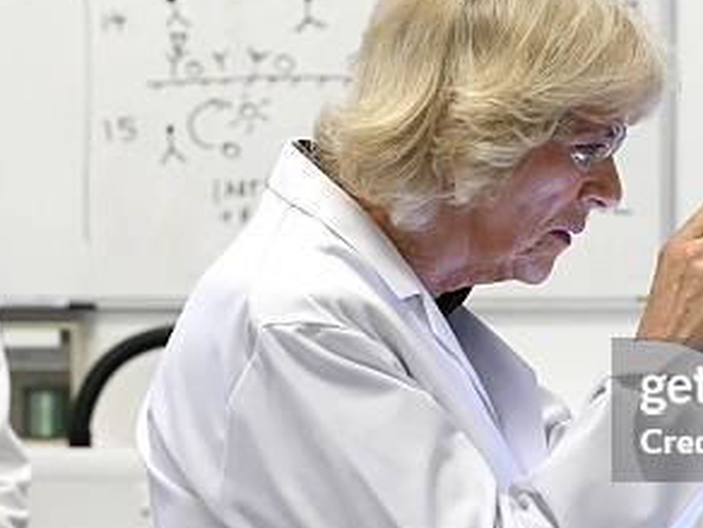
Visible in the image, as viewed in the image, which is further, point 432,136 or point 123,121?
point 123,121

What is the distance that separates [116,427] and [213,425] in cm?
168

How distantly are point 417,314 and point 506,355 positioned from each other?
233 mm

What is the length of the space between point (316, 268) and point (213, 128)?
159 cm

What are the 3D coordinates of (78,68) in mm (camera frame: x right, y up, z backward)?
(-449, 321, -2855)

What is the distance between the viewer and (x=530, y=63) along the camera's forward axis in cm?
122

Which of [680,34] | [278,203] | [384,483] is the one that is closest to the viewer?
[384,483]

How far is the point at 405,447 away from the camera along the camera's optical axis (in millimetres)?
1143

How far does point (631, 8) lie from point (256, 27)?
1.54m

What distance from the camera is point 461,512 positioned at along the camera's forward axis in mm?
1136

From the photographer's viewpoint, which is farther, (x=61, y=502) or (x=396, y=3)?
(x=61, y=502)

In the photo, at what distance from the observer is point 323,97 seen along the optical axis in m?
2.75

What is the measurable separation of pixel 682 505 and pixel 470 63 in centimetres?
35

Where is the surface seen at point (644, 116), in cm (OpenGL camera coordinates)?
(22, 11, -128)

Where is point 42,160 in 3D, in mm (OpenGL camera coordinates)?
(-510, 171, -2870)

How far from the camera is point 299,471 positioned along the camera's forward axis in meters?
1.15

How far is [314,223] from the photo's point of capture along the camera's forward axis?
4.23ft

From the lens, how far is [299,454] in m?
1.16

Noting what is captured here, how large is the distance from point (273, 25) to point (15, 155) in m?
0.49

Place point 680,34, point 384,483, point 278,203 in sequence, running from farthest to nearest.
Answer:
point 680,34, point 278,203, point 384,483

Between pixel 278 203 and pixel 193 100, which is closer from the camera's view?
pixel 278 203

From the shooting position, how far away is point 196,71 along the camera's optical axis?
2803 millimetres

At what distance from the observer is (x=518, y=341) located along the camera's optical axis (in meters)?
2.70
